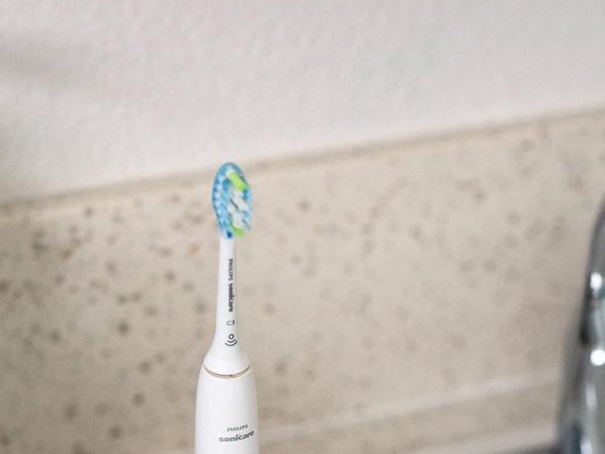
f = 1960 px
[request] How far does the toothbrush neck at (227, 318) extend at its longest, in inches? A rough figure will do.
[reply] approx. 2 inches
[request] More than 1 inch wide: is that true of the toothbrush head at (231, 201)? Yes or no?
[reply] no
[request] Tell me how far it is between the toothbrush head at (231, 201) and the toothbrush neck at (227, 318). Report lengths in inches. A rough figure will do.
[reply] approx. 2 inches
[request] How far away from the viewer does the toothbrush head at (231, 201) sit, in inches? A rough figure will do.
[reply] approx. 31 inches
